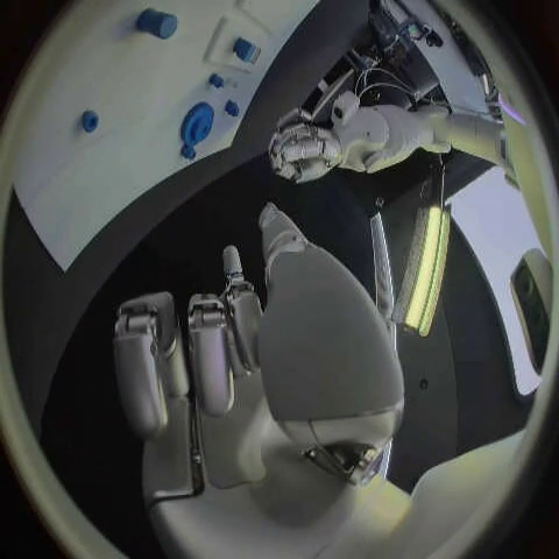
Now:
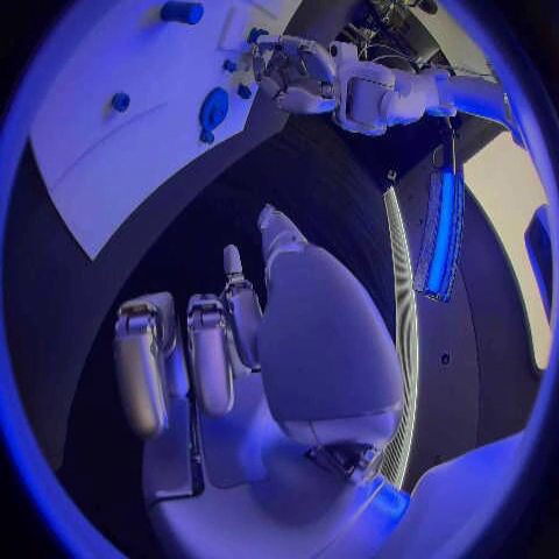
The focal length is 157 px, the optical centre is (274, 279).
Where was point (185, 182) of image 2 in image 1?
[164, 195]
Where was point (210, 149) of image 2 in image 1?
[191, 164]
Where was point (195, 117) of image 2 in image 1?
[175, 131]
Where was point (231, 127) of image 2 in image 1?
[215, 143]
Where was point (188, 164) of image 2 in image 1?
[167, 178]
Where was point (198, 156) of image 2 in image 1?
[178, 171]
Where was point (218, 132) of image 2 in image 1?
[200, 147]
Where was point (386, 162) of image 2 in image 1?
[374, 189]
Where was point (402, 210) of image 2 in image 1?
[387, 236]
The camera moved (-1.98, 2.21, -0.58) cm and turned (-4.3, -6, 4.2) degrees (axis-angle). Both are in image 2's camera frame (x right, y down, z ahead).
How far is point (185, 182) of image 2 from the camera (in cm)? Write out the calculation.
Same point in image 1: (164, 195)
Lens distortion: too large to triangulate
Depth by eye ≈ 26.4 cm
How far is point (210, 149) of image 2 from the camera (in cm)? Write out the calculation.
Same point in image 1: (191, 164)
Lens distortion: too large to triangulate
Depth by eye ≈ 27.0 cm
